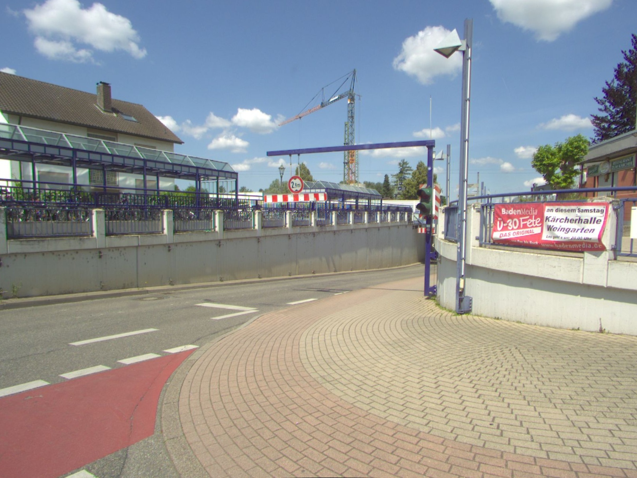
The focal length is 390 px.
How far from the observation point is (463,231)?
7.68 meters

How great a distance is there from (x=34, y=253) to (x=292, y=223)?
12515mm

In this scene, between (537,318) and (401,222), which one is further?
(401,222)

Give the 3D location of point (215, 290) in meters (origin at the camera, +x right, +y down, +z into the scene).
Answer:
(-3.80, 1.85, 14.51)

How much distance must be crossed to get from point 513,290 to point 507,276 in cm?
26

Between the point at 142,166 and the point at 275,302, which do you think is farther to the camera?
the point at 142,166

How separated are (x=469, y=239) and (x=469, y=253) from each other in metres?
0.29

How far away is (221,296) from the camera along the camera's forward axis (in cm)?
1304

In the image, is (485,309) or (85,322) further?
(85,322)

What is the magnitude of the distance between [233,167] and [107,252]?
10.0 metres

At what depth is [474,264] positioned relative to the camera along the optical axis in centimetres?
748

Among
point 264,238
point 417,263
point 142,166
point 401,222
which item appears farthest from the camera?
point 417,263

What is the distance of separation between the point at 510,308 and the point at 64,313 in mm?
9610

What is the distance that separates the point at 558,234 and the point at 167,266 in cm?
1276

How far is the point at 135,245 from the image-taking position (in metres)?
13.4

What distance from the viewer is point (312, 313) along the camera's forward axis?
895 centimetres

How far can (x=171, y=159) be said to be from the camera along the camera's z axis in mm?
17789

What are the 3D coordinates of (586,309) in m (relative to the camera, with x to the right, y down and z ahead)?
(3.86, 0.98, 5.51)

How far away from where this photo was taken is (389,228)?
1351 inches

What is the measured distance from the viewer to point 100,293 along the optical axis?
1198 centimetres

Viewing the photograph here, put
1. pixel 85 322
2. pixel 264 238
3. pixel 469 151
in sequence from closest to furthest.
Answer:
pixel 469 151
pixel 85 322
pixel 264 238

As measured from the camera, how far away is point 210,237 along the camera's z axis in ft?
53.2

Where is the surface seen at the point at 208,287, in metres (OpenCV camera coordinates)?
(-4.33, 1.85, 15.49)
